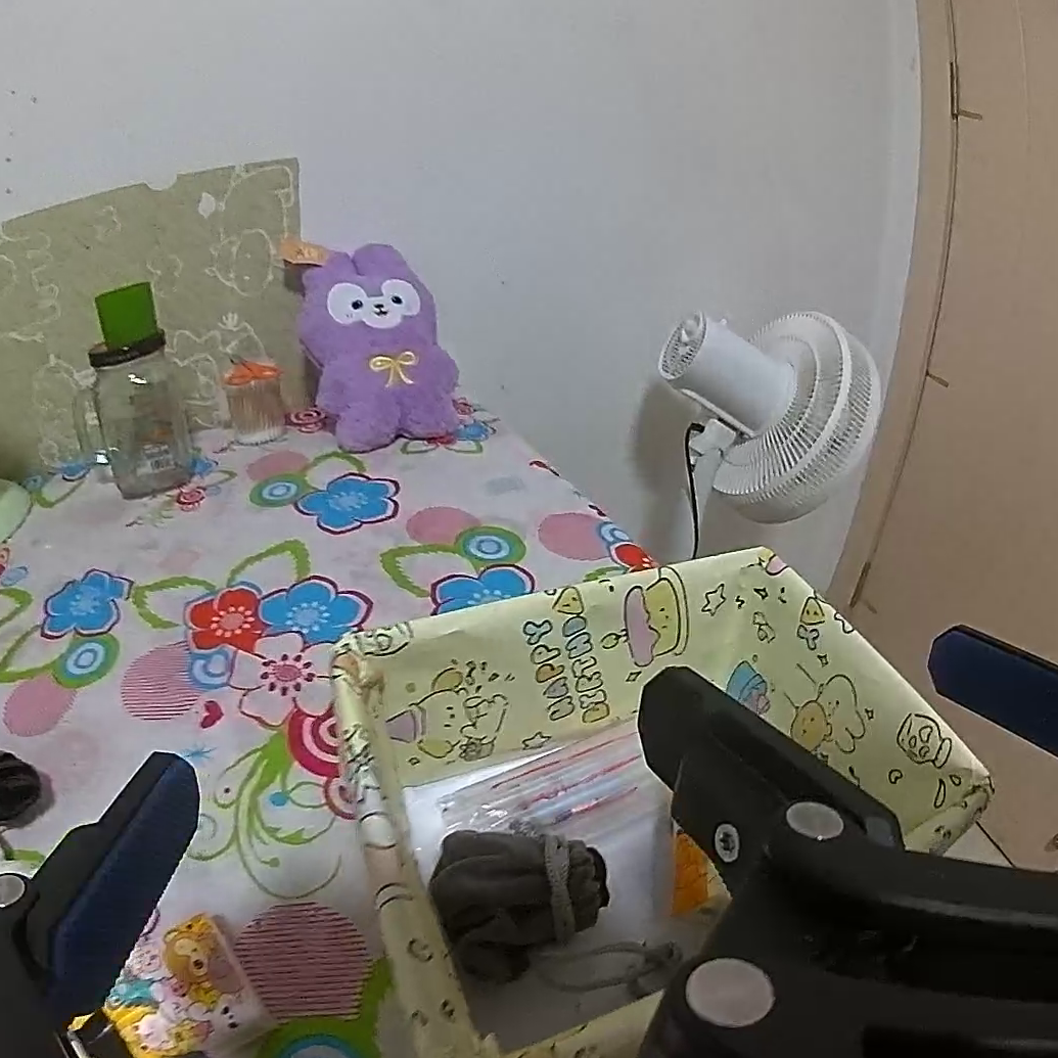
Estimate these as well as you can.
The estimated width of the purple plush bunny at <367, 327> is 4.8 inches.
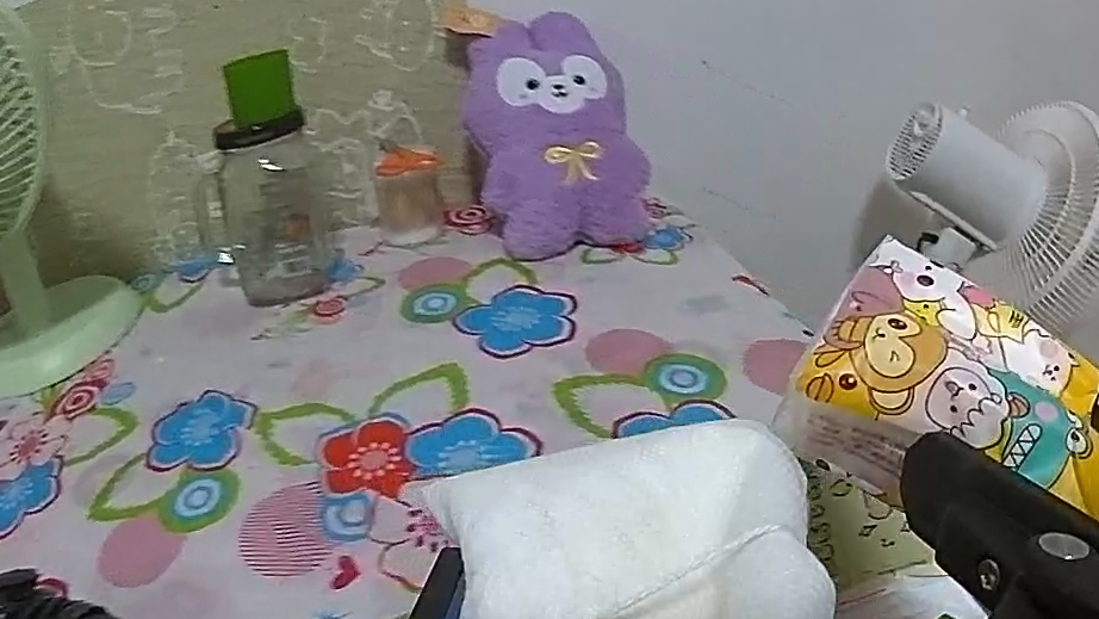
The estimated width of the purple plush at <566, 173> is 4.7 inches.
